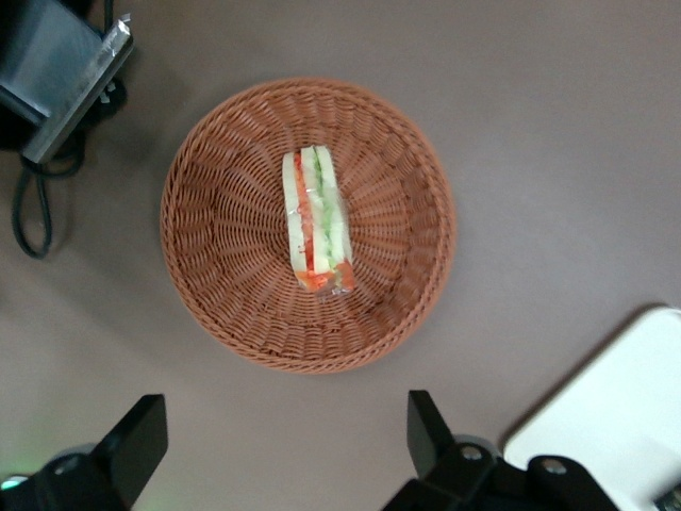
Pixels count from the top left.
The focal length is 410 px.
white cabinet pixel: Can't see any white cabinet.
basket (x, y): (229, 320)
